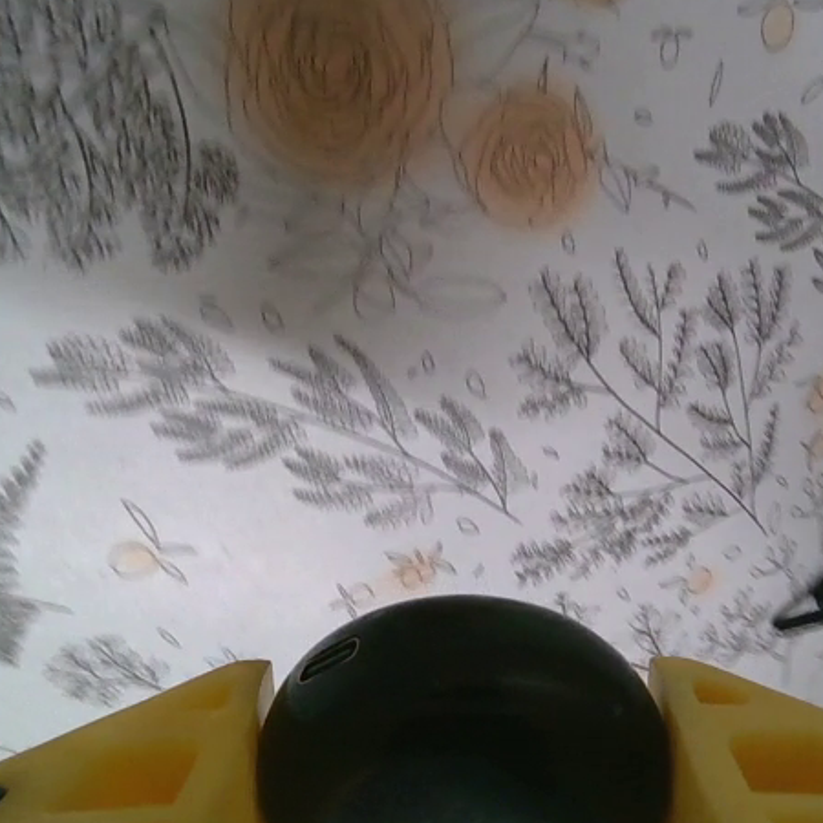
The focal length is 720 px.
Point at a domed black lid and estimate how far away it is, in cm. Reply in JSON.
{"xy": [463, 734], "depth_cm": 7.2}
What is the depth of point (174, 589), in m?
0.153
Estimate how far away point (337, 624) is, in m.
0.173
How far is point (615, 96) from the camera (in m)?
0.146
